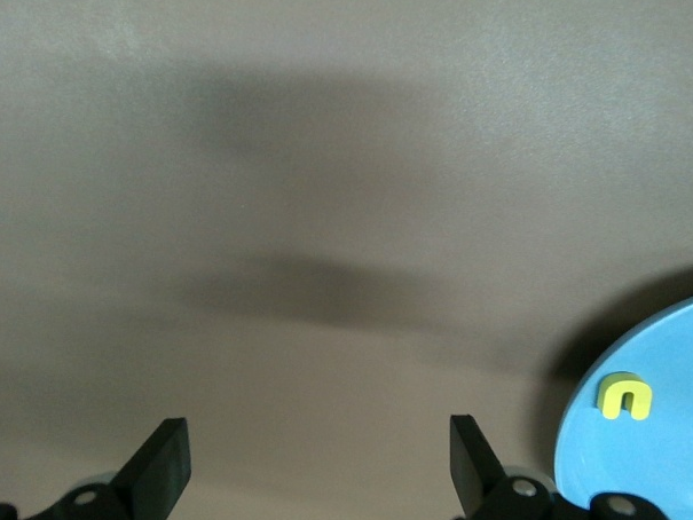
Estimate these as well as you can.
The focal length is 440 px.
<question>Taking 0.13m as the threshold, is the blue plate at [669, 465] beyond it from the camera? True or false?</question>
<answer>True</answer>
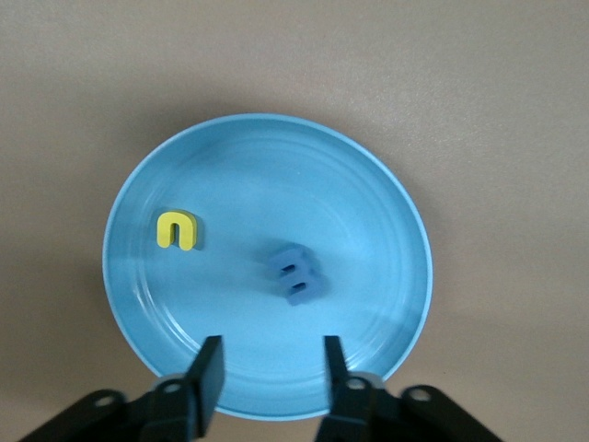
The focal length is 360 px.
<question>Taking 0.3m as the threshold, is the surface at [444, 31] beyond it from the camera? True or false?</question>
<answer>False</answer>
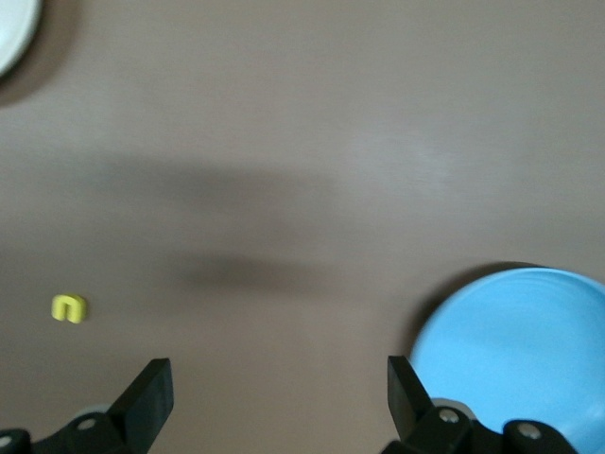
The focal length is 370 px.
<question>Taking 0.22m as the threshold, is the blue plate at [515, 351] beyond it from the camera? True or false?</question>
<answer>True</answer>
